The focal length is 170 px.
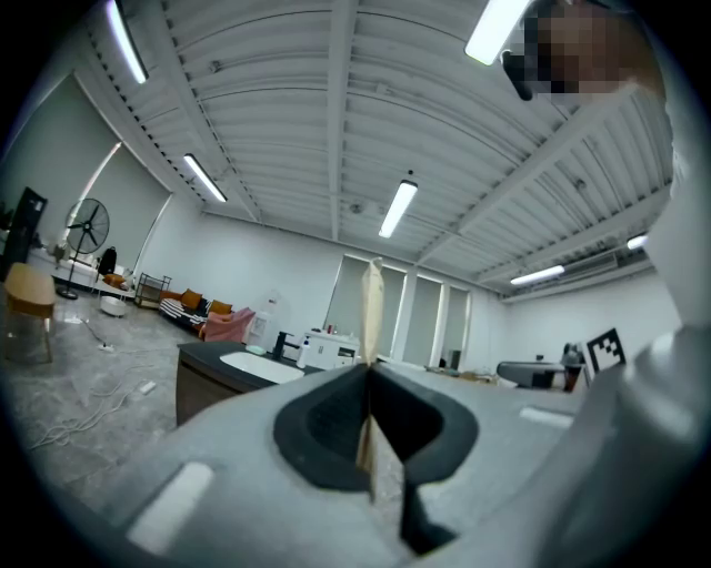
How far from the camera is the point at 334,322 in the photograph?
326.5cm

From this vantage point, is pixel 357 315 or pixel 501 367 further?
pixel 357 315

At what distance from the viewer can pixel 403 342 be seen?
3.311m

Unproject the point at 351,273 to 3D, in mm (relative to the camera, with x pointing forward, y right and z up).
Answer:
(3576, -242, 206)

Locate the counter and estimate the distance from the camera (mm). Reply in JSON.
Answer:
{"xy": [217, 366], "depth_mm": 531}

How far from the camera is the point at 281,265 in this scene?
128.43 inches

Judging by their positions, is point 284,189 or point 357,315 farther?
point 357,315

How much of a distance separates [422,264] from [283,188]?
3064 mm

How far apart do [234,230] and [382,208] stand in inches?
134.05

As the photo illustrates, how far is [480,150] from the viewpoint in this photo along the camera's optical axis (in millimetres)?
1160

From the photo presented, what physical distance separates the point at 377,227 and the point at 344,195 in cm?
101.6

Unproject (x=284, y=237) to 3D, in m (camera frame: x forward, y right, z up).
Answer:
(3.412, -1.709, 0.992)

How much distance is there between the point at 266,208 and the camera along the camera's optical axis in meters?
2.959

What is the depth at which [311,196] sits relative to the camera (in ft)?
8.132

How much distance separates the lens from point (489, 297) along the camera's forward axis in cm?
389.2

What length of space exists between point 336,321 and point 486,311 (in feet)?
12.401

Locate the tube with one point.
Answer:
(371,311)

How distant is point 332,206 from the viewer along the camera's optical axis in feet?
7.746
